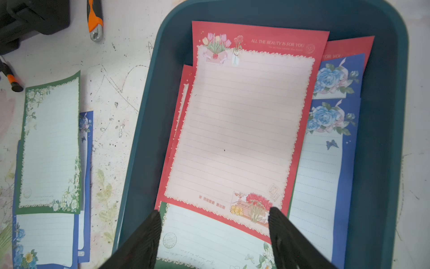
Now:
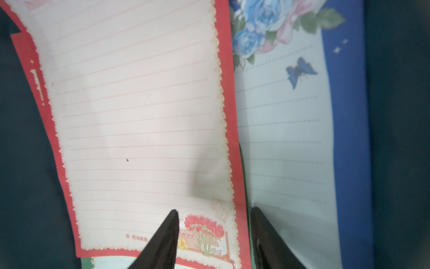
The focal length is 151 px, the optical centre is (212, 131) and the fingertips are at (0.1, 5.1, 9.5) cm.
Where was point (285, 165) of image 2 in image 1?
[315, 181]
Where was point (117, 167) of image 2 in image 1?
[215, 152]
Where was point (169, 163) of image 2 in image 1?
[251, 160]
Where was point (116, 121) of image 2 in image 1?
[227, 128]
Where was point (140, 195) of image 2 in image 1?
[223, 173]
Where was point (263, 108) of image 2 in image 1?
[311, 153]
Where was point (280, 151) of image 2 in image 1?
[314, 174]
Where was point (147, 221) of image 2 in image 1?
[219, 190]
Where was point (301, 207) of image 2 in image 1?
[319, 202]
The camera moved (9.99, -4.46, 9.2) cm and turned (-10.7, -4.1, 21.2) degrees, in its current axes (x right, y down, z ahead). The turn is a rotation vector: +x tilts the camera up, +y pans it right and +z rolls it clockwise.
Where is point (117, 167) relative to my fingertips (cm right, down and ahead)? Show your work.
Same point in image 1: (215, 152)
Lens distortion: small
With the camera's turn undone = (215, 152) rotated by (10.7, 4.1, -21.2) degrees = (228, 120)
Shift in x = 228 - 117 = 111 px
Pixels from centre = 228 - 212 = 16 px
Depth = (focal length * move right - pixels from centre * move ahead) / shift = (151 * 9.99 - 16 * 9.2) / 111 = (1508.49 - 147.2) / 111 = 1361.29 / 111 = 12.3 cm
Right of the camera = (x - centre x) * depth / focal length = (117 - 212) * 12.3 / 151 = -7.7 cm
Down from the camera = (y - centre y) * depth / focal length = (167 - 131) * 12.3 / 151 = 2.9 cm
Offset = (right, down, depth) - fingertips = (-7.7, 2.9, 12.3) - (0.1, 5.1, 9.5) = (-7.8, -2.2, 2.8) cm
Between the fingers? no
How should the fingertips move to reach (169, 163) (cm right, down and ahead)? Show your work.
Same point in image 1: (251, 160)
Lens distortion: small
With the camera's turn undone = (251, 160) rotated by (10.7, 4.1, -21.2) degrees = (265, 114)
Shift in x = 265 - 169 = 96 px
Pixels from centre = 265 - 212 = 53 px
Depth = (focal length * move right - pixels from centre * move ahead) / shift = (151 * 9.99 - 53 * 9.2) / 96 = (1508.49 - 487.6) / 96 = 1020.89 / 96 = 10.6 cm
Right of the camera ~ -3.1 cm
Down from the camera ~ 2.1 cm
Offset = (right, down, depth) - fingertips = (-3.1, 2.1, 10.6) - (0.1, 5.1, 9.5) = (-3.2, -3.0, 1.1) cm
Between the fingers? no
